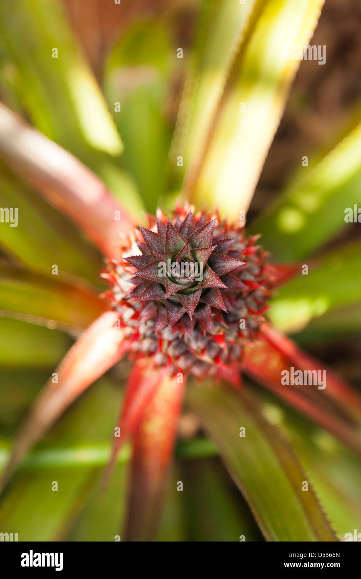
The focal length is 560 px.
Operator: Looking at the picture, what's the actual width of the plant center rosette?
Robot: Around 79 millimeters across.
Operator: Width of the long pointed leaf at (142, 103) greater than 15 millimeters? Yes or no?
Robot: Yes
Operator: Which one is more distant from the lens: the red-tinged leaf at (153, 460) or the plant center rosette?
Robot: It would be the red-tinged leaf.
